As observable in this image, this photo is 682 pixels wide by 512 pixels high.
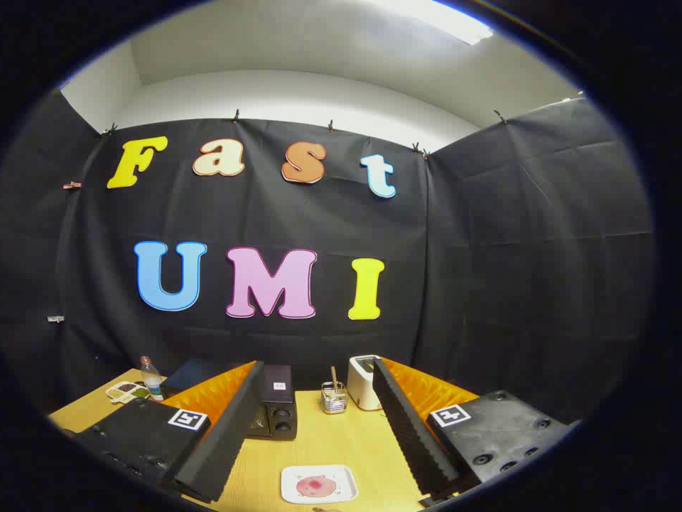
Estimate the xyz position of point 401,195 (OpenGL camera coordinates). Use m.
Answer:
(0.303, 0.342, -1.067)

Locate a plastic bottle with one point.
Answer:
(150, 377)

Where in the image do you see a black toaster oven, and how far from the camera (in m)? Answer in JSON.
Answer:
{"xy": [275, 411], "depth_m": 0.392}

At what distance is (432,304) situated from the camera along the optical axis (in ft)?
3.368

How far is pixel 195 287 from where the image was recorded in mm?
721

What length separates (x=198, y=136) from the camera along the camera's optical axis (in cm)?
75.0

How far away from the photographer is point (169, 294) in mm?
679

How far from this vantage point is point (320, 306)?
876 mm

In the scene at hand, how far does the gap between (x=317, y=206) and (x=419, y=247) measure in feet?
1.746

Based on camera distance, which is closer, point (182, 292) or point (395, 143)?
point (182, 292)

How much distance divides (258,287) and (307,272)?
7.83 inches

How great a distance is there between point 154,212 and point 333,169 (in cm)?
80.2

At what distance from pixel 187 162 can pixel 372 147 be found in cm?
89.2

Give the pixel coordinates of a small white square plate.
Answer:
[319,483]

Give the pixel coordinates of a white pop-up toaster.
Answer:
[363, 382]

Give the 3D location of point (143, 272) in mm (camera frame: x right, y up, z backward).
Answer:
(-774, -73, -645)

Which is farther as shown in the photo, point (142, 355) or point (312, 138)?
point (312, 138)

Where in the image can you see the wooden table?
(351,441)

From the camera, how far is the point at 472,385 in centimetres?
78.4

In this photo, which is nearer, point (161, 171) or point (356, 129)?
point (161, 171)

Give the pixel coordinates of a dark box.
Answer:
[191,373]

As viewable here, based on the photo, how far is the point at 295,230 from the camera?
0.869 meters

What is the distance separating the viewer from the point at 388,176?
105.4cm
